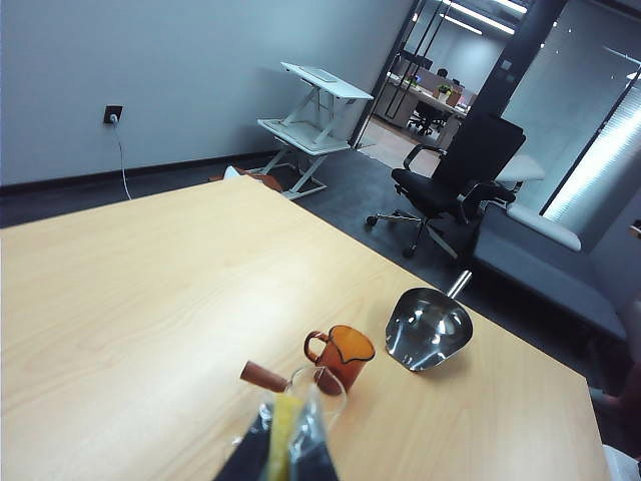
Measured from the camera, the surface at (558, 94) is 15 ft away.
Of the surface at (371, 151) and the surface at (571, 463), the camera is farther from the surface at (371, 151).
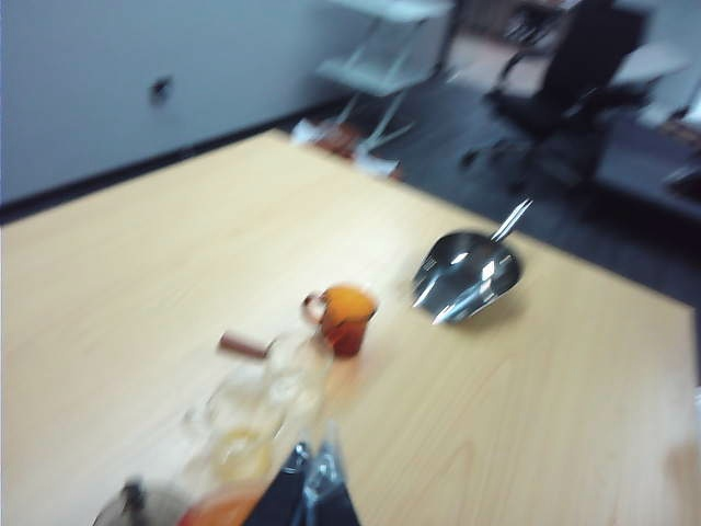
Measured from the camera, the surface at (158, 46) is 7 ft away.
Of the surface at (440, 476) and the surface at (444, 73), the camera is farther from the surface at (444, 73).
